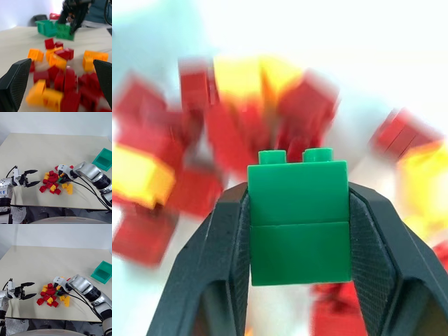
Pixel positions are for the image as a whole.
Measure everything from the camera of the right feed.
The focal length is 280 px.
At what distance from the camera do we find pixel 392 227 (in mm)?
67

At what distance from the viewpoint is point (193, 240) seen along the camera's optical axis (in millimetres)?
66

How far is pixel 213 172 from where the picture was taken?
0.592ft

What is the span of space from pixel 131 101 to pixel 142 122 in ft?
0.068

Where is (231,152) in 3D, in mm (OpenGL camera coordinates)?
(-29, 9, -165)

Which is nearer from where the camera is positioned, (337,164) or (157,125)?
(337,164)

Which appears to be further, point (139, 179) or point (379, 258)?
point (139, 179)

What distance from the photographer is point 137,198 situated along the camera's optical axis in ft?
0.509

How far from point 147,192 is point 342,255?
0.372 ft

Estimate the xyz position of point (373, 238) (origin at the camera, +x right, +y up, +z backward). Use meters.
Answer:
(0.023, -0.017, -0.067)

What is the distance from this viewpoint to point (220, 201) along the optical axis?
7.9 cm

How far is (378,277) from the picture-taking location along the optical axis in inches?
2.54

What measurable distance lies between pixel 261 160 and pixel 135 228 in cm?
11.5

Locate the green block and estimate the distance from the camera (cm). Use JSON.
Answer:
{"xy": [298, 220], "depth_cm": 8.6}

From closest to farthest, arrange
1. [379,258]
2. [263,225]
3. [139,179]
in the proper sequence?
[379,258] < [263,225] < [139,179]

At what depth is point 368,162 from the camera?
0.623ft

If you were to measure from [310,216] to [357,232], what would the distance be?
1.5cm

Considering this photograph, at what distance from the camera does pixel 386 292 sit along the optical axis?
0.199 ft
